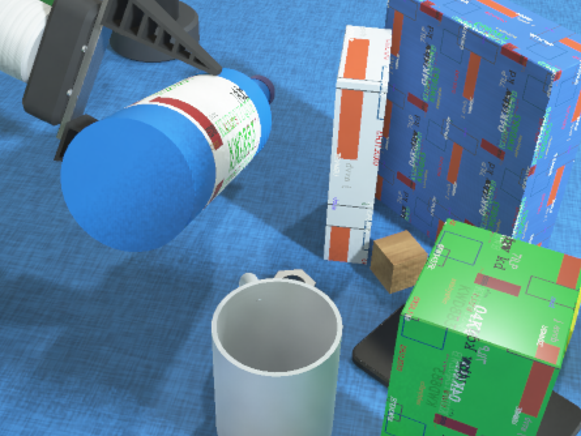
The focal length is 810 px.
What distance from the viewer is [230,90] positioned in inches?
21.71

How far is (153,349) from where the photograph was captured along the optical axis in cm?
60.6

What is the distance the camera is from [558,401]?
566mm

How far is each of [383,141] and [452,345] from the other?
0.374 meters

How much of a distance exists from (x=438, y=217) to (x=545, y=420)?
200 mm

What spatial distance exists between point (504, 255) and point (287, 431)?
0.193m

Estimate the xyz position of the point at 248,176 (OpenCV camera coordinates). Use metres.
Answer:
(-0.039, -0.039, 0.768)

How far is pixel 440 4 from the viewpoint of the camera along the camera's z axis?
601 mm

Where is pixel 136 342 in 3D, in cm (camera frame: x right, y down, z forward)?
(-11.4, 9.3, 61.1)

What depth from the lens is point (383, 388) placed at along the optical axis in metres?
0.582

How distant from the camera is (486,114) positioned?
59.3 centimetres

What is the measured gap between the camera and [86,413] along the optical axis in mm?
563

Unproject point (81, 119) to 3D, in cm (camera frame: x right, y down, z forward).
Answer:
(-15.3, -7.3, 60.3)

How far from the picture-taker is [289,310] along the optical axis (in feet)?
1.773

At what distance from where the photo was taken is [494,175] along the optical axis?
61.2 cm
